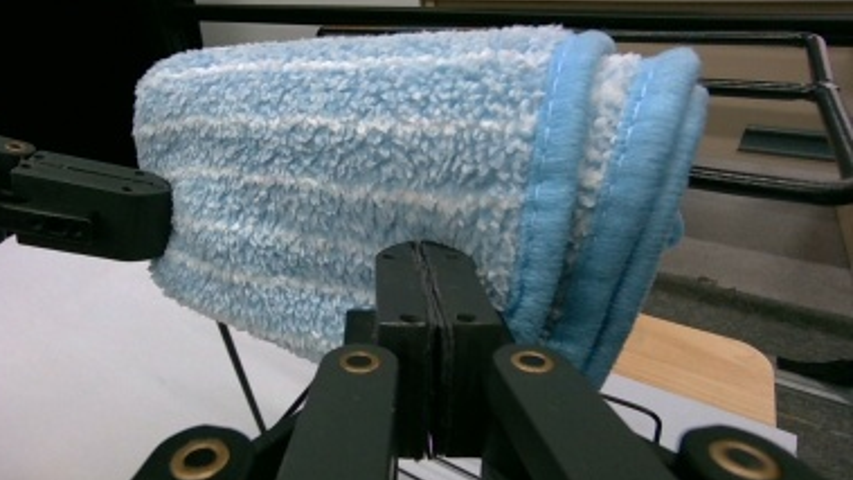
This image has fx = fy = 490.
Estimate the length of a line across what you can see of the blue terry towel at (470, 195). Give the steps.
True size ≈ 15.0 cm
Edges: (144, 167), (675, 213)
Size in pixels = √((675 − 144)² + (213 − 167)²) = 533 px
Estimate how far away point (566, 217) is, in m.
0.10
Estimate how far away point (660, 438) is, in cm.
32.7
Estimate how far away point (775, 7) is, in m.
0.96
